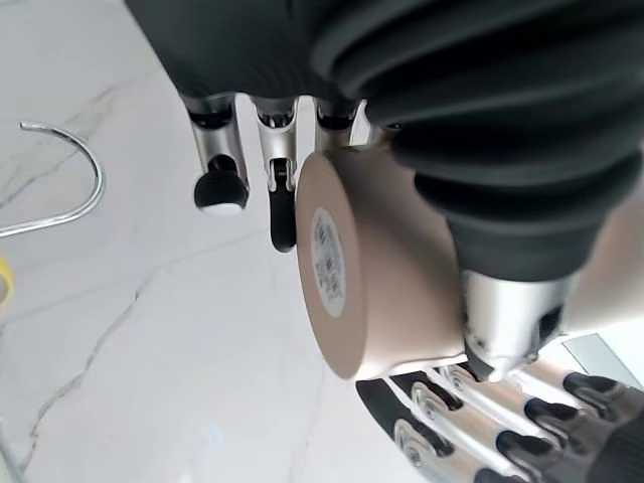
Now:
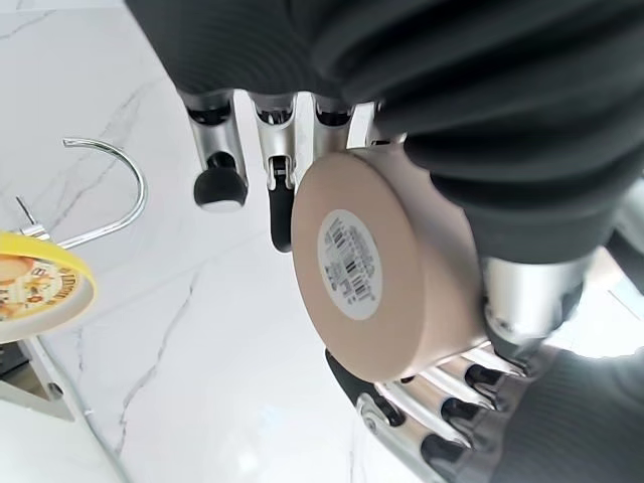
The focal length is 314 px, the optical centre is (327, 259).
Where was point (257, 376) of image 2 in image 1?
[195, 396]
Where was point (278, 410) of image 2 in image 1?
[213, 434]
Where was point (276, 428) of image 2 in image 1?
[208, 454]
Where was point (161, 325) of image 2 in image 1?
[96, 330]
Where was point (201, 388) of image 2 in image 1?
[130, 404]
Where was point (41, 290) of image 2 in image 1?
out of view
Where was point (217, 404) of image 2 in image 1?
[146, 423]
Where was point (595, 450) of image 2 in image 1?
out of view
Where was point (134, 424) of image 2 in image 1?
[46, 437]
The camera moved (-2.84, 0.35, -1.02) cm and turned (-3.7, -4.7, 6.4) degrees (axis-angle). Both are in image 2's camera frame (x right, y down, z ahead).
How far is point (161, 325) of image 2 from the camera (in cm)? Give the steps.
In image 1: (96, 330)
Lens distortion: small
Corrected for the turn = (96, 330) rotated by (3.7, 4.7, -6.4) degrees = (144, 328)
Disparity in x = 144 - 161 = -17 px
Pixels from centre = 144 - 327 = -183 px
Depth = (focal length · move right - pixels from centre · move ahead) / disparity = (314 · (-2.84) - (-183) · (-1.02)) / (-17) = (-891.76 - 186.66) / (-17) = -1078.42 / (-17) = 63.4 cm
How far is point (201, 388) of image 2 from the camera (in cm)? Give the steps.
In image 1: (130, 404)
Lens distortion: small
Corrected for the turn = (130, 404) rotated by (3.7, 4.7, -6.4) degrees = (184, 392)
Disparity in x = 184 - 201 = -17 px
Pixels from centre = 184 - 327 = -143 px
Depth = (focal length · move right - pixels from centre · move ahead) / disparity = (314 · (-2.84) - (-143) · (-1.02)) / (-17) = (-891.76 - 145.86) / (-17) = -1037.62 / (-17) = 61.0 cm
